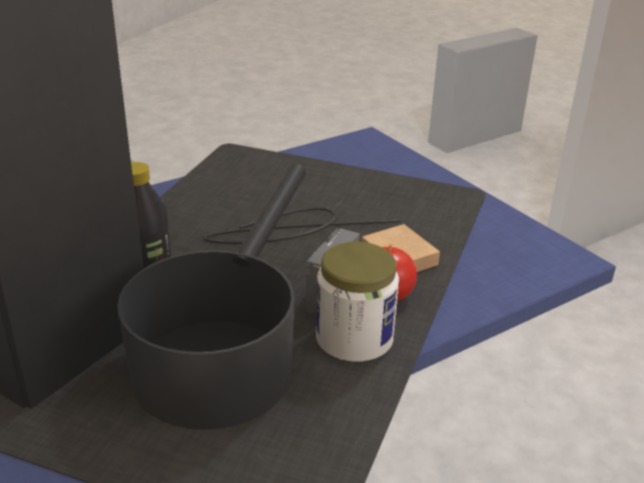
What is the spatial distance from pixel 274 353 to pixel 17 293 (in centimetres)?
23.8

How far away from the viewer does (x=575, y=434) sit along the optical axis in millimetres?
1770

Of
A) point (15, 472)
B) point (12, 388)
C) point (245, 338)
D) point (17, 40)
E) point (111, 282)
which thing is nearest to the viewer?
point (17, 40)

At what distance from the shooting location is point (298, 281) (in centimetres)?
95.0

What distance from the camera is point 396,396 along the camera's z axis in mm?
783

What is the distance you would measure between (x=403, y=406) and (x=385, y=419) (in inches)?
43.44

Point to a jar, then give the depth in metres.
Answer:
[357,301], 0.777 metres

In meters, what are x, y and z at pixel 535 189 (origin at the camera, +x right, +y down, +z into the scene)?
(0.754, -0.184, 2.772)

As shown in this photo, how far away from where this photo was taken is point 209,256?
32.61 inches

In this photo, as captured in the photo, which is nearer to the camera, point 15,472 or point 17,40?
point 17,40

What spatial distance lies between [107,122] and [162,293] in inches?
7.73

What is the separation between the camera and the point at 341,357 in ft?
2.686

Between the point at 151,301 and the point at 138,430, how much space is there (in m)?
0.142

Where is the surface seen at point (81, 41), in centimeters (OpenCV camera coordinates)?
(-20.7, -17.1, 67.0)

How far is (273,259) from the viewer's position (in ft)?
3.248

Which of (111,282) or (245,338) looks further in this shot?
(245,338)

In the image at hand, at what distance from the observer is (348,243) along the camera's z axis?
0.829m

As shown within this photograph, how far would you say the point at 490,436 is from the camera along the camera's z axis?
5.765ft
